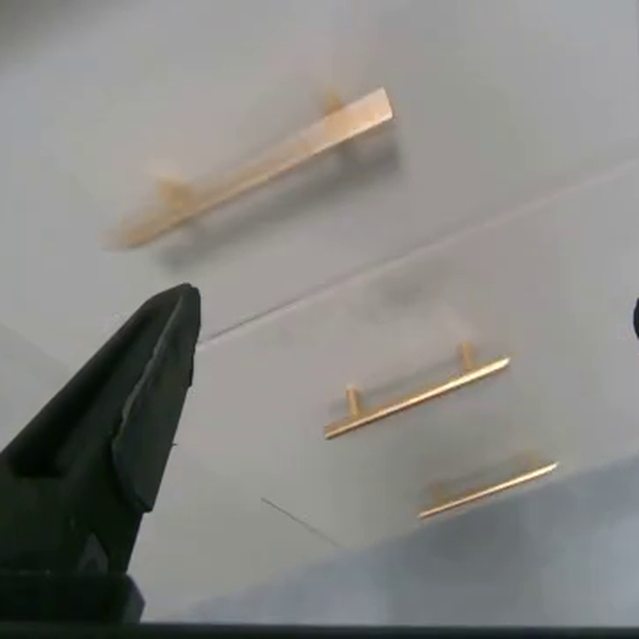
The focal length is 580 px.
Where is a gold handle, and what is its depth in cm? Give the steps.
Pixel: (368, 112)
Edges: (115, 232), (386, 96)
Span in pixels = √((386 - 115)² + (232 - 96)²) = 303 px
Physical span ≈ 16.3 cm
Depth = focal length · physical span / span in pixels = 580 · 16.3 / 303 = 31.2 cm
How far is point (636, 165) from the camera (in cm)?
36.0
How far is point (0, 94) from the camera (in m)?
0.251
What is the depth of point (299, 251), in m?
0.351
